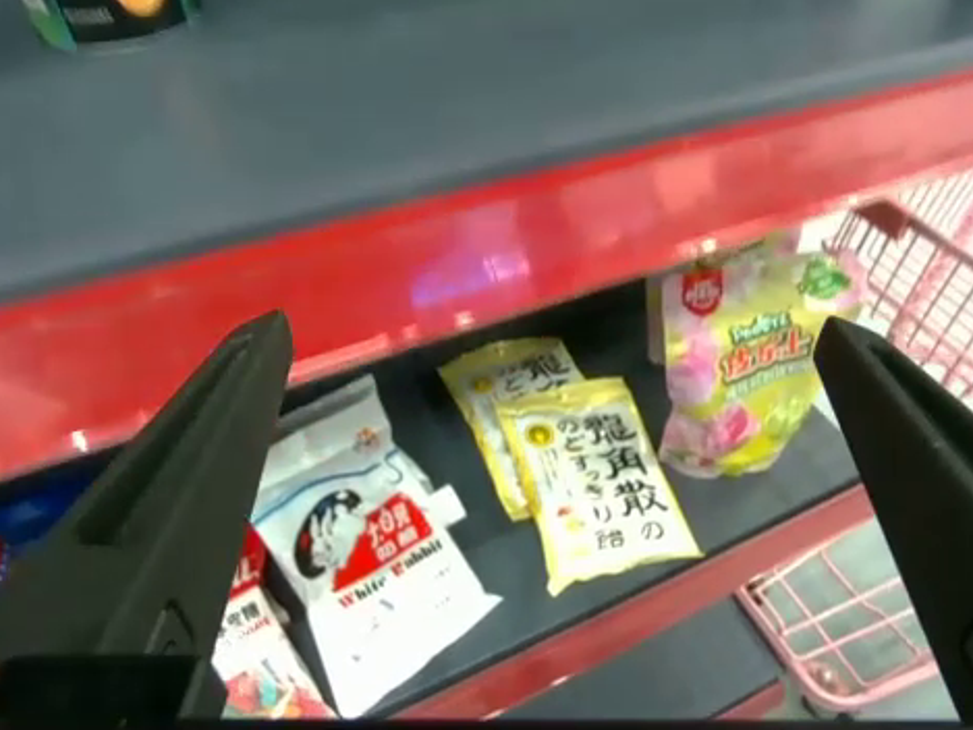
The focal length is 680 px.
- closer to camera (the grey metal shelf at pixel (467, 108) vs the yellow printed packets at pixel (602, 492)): grey metal shelf
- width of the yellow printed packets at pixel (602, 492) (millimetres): 123
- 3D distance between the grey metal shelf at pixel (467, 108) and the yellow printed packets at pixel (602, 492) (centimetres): 41
